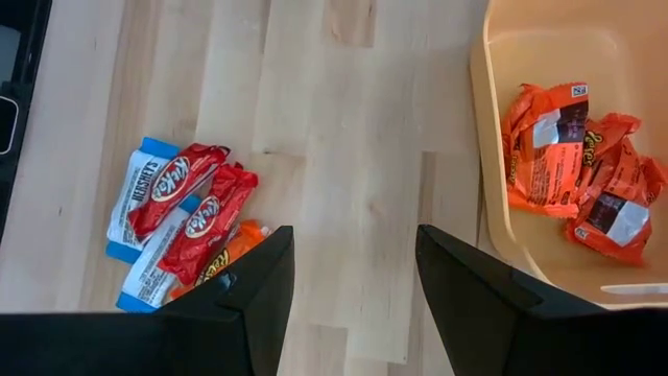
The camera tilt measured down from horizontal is 83 deg.
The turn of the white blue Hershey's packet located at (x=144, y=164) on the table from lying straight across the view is 73 deg.
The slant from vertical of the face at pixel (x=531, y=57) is 89 deg.
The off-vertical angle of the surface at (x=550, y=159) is 71 deg.
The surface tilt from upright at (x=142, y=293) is 81 deg.
